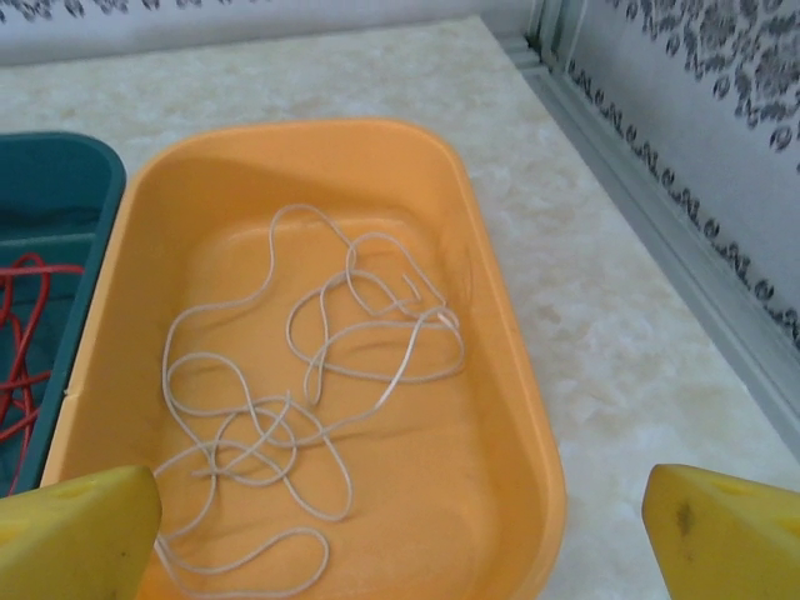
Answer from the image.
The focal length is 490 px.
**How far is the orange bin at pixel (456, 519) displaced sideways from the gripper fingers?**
Around 2.3 cm right.

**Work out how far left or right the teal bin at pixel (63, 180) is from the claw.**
Approximately 18.9 cm left.

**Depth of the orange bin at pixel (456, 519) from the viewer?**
I'd estimate 20.6 cm.

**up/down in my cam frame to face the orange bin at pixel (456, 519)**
Down, as the camera sees it.

